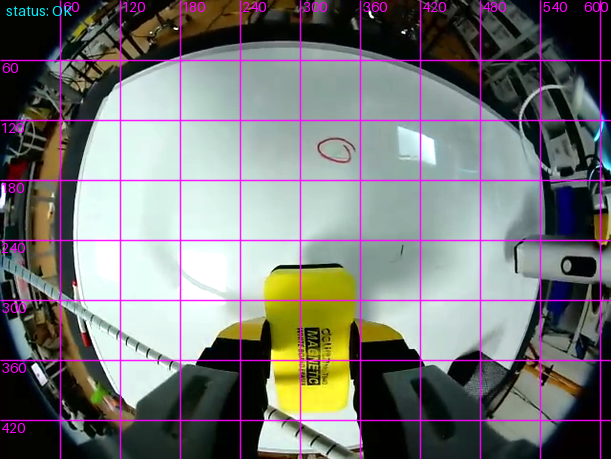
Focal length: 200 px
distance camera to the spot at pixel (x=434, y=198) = 17.6 cm
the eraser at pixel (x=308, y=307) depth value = 9.3 cm
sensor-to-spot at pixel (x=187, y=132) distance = 15.5 cm
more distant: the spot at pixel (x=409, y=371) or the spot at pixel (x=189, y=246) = the spot at pixel (x=189, y=246)
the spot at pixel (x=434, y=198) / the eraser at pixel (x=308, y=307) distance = 16.9 cm
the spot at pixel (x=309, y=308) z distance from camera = 9.2 cm
